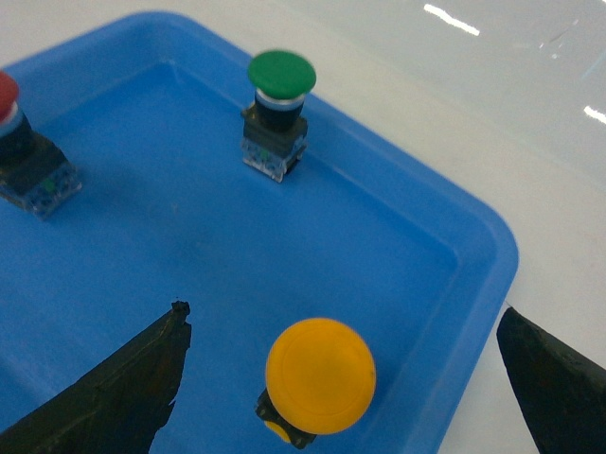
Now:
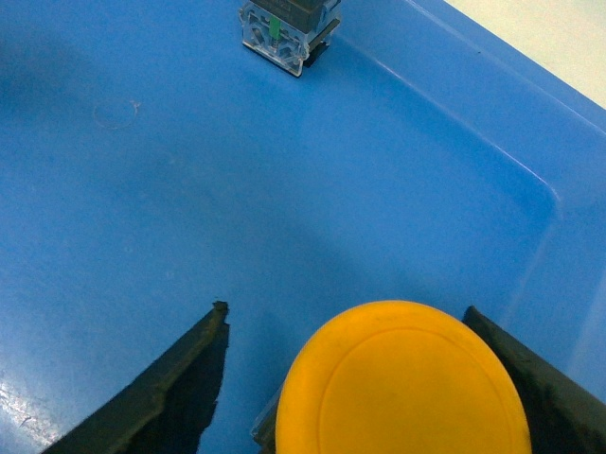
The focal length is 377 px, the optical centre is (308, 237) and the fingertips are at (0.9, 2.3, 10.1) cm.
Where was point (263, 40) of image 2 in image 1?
[256, 159]
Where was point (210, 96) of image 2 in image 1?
[223, 199]
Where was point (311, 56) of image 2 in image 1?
[288, 169]
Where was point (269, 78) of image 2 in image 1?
[261, 184]
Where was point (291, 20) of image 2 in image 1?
[273, 152]
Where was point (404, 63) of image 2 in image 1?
[350, 168]
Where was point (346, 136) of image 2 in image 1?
[313, 219]
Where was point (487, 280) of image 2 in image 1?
[411, 305]
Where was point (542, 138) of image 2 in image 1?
[443, 217]
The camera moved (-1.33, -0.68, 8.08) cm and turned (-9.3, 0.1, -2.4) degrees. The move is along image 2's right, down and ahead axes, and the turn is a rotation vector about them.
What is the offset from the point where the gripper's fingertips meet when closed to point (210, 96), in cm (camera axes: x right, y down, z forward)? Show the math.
Same point in image 1: (223, 199)
Lens distortion: small
Without the rotation = (223, 199) rotated by (9.3, -0.1, 2.4) degrees = (223, 132)
Disparity in y = 132 - 96 = 36 px
Pixels from centre = 132 - 237 = -105 px
Depth = (focal length * move down - pixels from centre * move ahead) / disparity = (377 * (-0.68) - (-105) * 8.08) / 36 = (-256.36 - (-848.4)) / 36 = 592.04 / 36 = 16.4 cm
Right of the camera = (x - centre x) * depth / focal length = (210 - 308) * 16.4 / 377 = -4.3 cm
Down from the camera = (y - centre y) * depth / focal length = (96 - 237) * 16.4 / 377 = -6.1 cm
From the fingertips = (right, down, depth) - fingertips = (-4.3, -6.1, 16.4) - (0.9, 2.3, 10.1) = (-5.2, -8.4, 6.3) cm
If I closed now, would that point be between the fingertips? no
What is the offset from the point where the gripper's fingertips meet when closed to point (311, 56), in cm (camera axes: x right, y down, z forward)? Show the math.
Same point in image 1: (288, 169)
Lens distortion: small
Without the rotation = (288, 169) rotated by (9.3, -0.1, 2.4) degrees = (291, 102)
Disparity in y = 102 - 56 = 46 px
Pixels from centre = 102 - 237 = -135 px
Depth = (focal length * move down - pixels from centre * move ahead) / disparity = (377 * (-0.68) - (-135) * 8.08) / 46 = (-256.36 - (-1090.8)) / 46 = 834.44 / 46 = 18.1 cm
Right of the camera = (x - centre x) * depth / focal length = (311 - 308) * 18.1 / 377 = 0.1 cm
Down from the camera = (y - centre y) * depth / focal length = (56 - 237) * 18.1 / 377 = -8.7 cm
From the fingertips = (right, down, depth) - fingertips = (0.1, -8.7, 18.1) - (0.9, 2.3, 10.1) = (-0.8, -11.0, 8.0) cm
If I closed now, would that point be between the fingertips? no
